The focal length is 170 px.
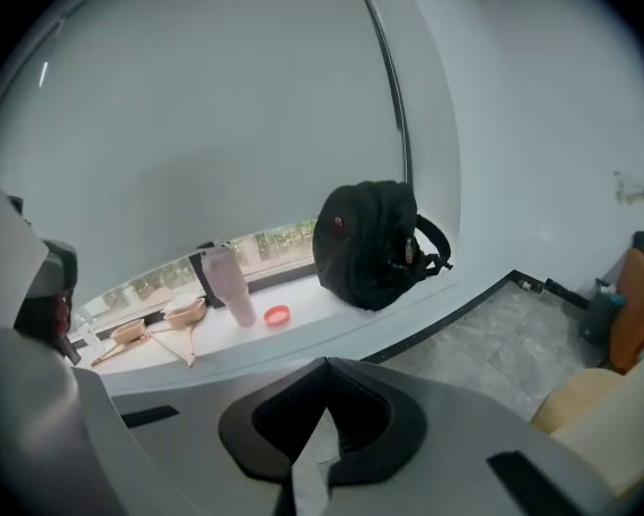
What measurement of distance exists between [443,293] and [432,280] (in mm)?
150

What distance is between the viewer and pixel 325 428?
1.436 ft

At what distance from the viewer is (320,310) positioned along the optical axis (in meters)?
0.495

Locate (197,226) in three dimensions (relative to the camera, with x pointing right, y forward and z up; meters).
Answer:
(-0.431, 0.518, 0.116)

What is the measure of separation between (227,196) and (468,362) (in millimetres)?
1154

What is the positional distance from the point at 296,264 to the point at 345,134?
1.837ft

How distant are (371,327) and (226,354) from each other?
0.474 m

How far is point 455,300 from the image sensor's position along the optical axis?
68.0 centimetres

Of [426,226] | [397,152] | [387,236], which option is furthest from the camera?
[397,152]

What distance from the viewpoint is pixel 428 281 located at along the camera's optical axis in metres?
0.550

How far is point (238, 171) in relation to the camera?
20.04 inches

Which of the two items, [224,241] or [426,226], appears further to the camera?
[224,241]

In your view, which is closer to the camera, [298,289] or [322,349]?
[322,349]

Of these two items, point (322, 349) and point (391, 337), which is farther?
point (391, 337)

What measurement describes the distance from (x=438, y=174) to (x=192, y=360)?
103.1 centimetres

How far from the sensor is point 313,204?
61.4 centimetres

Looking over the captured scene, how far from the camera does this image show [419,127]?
544mm

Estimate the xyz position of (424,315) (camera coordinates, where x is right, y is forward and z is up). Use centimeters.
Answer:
(43.8, 62.8, -24.0)

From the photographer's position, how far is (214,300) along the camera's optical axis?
1.971 feet

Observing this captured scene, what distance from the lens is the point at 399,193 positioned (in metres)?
0.335

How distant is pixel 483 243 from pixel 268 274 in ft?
3.281

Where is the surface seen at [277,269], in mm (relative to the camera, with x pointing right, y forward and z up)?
(-197, 732, -48)

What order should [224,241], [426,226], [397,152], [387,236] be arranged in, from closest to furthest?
1. [387,236]
2. [426,226]
3. [224,241]
4. [397,152]
